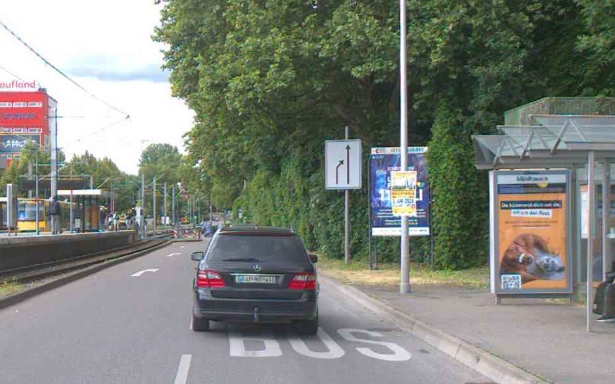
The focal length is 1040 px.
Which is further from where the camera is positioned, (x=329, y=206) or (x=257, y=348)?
(x=329, y=206)

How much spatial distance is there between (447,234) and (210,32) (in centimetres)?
1241

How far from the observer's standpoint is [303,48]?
33.9m

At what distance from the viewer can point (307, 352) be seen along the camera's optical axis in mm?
12697

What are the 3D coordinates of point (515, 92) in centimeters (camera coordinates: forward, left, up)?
(3257, -626, 285)

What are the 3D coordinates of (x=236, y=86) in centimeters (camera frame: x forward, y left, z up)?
(3381, 232, 326)

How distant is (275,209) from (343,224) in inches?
1055

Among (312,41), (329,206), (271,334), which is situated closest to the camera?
(271,334)

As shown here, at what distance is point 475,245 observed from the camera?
33.8 m

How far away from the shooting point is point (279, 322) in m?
13.7

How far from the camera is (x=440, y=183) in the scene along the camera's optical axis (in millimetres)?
32922

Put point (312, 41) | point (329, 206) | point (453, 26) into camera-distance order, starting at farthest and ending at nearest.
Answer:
point (329, 206)
point (312, 41)
point (453, 26)

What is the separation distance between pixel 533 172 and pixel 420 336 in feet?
14.7

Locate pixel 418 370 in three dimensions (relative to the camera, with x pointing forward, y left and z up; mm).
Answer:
(11541, -1200, -1859)

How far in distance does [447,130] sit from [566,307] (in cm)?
1637

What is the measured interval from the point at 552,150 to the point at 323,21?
2251 cm

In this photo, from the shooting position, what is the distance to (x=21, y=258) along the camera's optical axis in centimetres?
3997

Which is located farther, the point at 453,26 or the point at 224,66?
the point at 224,66

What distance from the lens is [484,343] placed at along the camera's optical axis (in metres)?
12.5

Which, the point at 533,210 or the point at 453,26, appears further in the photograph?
the point at 453,26

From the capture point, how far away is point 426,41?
106 ft

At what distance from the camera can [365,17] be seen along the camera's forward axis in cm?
3846

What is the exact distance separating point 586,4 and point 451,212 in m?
7.42
